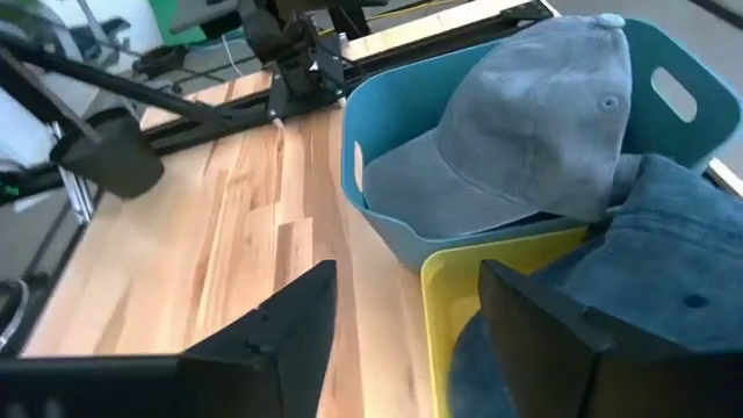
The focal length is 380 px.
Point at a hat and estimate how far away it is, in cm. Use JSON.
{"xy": [517, 156], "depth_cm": 26.6}
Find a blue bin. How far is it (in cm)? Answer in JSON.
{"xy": [398, 102], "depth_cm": 39.1}
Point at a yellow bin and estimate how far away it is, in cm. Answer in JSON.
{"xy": [527, 253], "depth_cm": 28.4}
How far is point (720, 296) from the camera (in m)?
0.181
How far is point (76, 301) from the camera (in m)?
0.467
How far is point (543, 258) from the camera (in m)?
0.286
